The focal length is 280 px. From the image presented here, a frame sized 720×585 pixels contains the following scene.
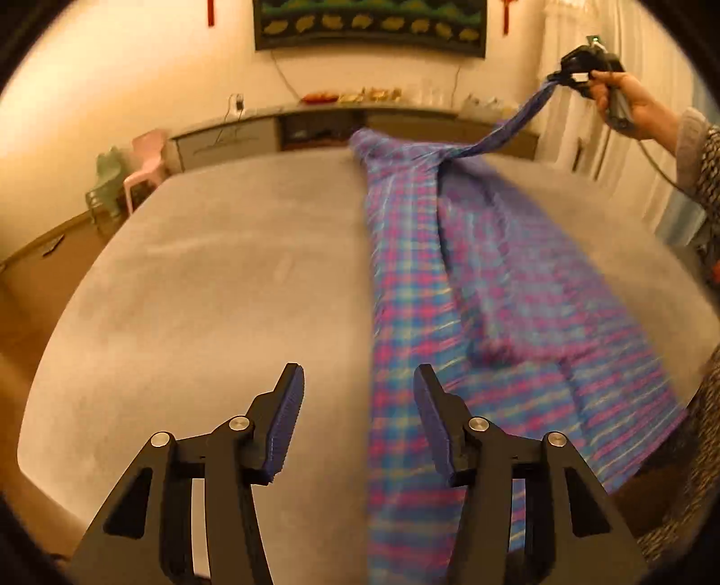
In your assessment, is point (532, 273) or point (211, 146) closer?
point (532, 273)

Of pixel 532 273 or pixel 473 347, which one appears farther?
pixel 532 273

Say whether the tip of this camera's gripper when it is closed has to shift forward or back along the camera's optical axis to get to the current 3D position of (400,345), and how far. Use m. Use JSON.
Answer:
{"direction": "forward", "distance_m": 0.066}

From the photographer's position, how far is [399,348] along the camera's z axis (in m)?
0.195

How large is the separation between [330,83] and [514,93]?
53.39 inches

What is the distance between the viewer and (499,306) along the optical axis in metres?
0.214

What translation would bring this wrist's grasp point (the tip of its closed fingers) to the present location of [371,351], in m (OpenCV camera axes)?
(0.012, 0.007, 0.083)

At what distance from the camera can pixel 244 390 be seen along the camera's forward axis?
0.190 m

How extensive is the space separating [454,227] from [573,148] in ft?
6.734

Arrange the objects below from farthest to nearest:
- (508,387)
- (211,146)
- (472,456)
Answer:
(211,146), (508,387), (472,456)

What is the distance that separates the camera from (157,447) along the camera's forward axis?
59mm

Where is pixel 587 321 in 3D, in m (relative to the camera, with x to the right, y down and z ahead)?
(0.228, 0.024, 0.205)

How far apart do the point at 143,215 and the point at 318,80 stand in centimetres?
154.6

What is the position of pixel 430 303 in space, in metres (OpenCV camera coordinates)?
(0.060, 0.005, 0.220)

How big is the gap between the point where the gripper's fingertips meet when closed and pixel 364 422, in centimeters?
6.8

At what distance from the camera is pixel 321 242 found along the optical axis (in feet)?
1.000

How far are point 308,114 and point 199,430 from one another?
5.549 feet

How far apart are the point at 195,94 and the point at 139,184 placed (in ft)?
2.559

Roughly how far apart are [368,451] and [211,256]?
0.270 m

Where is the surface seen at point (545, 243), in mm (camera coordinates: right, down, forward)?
(241, -69, 293)

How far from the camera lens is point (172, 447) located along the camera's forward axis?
6.1 centimetres

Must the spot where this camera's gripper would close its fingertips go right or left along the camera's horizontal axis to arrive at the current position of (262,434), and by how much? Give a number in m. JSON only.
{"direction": "left", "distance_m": 0.029}

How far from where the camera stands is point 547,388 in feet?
0.552

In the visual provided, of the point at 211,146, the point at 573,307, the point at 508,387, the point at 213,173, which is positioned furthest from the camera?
the point at 211,146

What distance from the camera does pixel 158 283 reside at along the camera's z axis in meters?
0.271

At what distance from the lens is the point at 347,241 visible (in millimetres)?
304
